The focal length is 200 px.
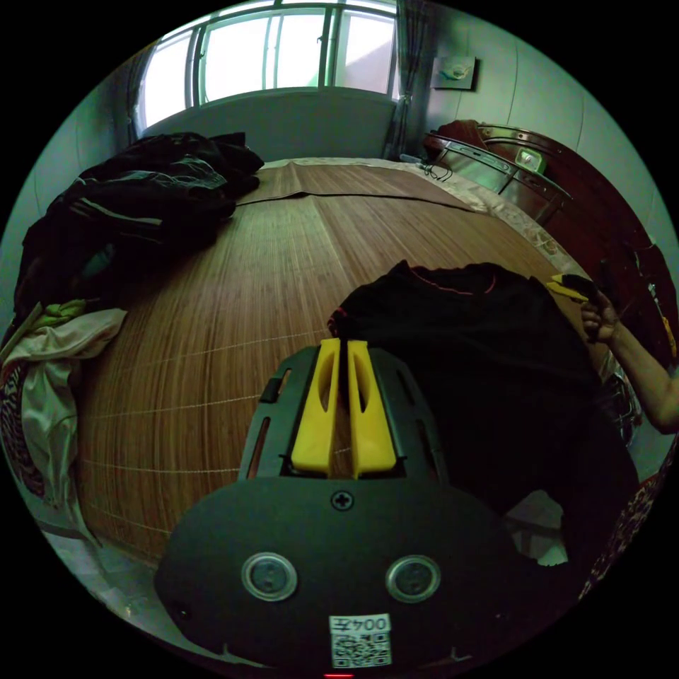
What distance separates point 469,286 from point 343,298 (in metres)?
0.221

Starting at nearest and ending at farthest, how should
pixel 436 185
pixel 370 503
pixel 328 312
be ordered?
1. pixel 370 503
2. pixel 328 312
3. pixel 436 185

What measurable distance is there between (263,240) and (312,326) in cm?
22.2

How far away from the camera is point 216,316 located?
220 millimetres

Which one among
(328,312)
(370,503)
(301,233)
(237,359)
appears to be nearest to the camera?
(370,503)

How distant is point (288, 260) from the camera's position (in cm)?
28.7

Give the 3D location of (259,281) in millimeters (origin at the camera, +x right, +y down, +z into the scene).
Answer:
(-113, -89, 258)

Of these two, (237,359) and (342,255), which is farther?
(342,255)

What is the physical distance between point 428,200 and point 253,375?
0.743 metres

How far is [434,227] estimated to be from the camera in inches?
16.22

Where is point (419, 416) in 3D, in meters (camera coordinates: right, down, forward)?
(0.033, 0.030, 0.076)

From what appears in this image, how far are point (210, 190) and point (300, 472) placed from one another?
1.727 ft

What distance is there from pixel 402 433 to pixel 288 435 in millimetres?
43

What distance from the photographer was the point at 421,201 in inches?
20.58

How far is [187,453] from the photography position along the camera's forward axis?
13.4 centimetres

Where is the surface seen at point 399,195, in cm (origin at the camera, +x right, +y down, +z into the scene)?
(19.2, -48.4, 52.1)

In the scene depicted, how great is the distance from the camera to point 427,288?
0.871 feet

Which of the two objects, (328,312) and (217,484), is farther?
(328,312)

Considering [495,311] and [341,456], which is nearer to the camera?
[341,456]

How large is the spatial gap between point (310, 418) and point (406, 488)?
4.4 cm

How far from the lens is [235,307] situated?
0.230 metres

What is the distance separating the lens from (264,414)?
0.075 metres

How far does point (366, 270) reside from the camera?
0.935 feet
